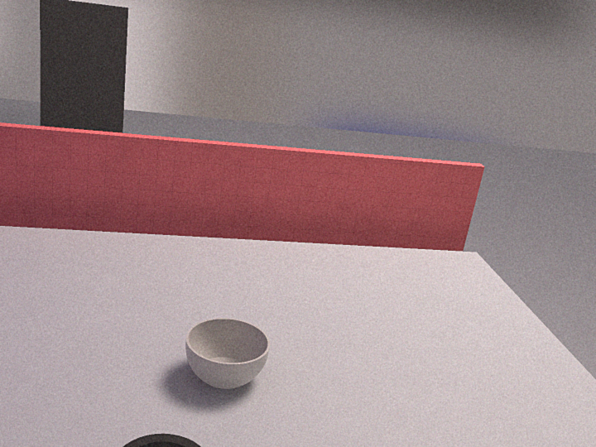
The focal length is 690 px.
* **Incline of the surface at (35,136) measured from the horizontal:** 90 deg
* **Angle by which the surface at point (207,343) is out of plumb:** 27 deg
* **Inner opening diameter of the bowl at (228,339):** 102 millimetres
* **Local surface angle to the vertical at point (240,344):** 26 deg
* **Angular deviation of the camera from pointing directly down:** 68 deg
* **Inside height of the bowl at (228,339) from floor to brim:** 49 millimetres
